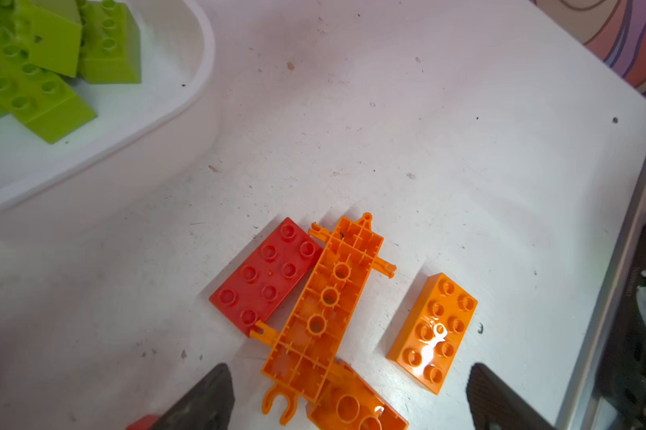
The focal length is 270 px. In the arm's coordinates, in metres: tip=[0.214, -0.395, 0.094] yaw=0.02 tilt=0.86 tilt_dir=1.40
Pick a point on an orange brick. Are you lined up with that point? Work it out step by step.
Orange brick: at (352, 415)
Spot straight below the gripper: (325, 369)
Gap right in the picture: about 0.016 m
Gap up in the picture: about -0.021 m
Picture right, in the arm's axes = (cos(yaw), sin(yaw)) = (cos(0.02), sin(0.02)) = (1.000, 0.020)
Picture up, in the arm's axes = (-sin(yaw), cos(yaw)) = (-0.020, 1.000)
Move = gap right * picture right + gap up * picture up = 0.016 * (1.000, 0.020) + (-0.021) * (-0.020, 1.000) = (0.016, -0.021) m
New position = tip + move = (0.214, -0.395) + (0.016, -0.021) = (0.230, -0.416) m
Distance to move = sqrt(0.016^2 + (-0.021)^2) = 0.026 m
Lined up (within 0.02 m)? 0.026 >= 0.02, so no
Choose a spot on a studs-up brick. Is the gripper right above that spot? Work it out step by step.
Studs-up brick: at (426, 345)
Spot straight below the gripper: (325, 369)
Gap right in the picture: about 0.063 m
Gap up in the picture: about 0.011 m
Picture right, in the arm's axes = (cos(yaw), sin(yaw)) = (cos(0.02), sin(0.02)) = (1.000, 0.020)
Picture up, in the arm's axes = (-sin(yaw), cos(yaw)) = (-0.020, 1.000)
Move = gap right * picture right + gap up * picture up = 0.063 * (1.000, 0.020) + 0.011 * (-0.020, 1.000) = (0.063, 0.012) m
New position = tip + move = (0.214, -0.395) + (0.063, 0.012) = (0.277, -0.383) m
Distance to move = sqrt(0.063^2 + 0.012^2) = 0.064 m
Lined up (within 0.02 m)? 0.064 >= 0.02, so no
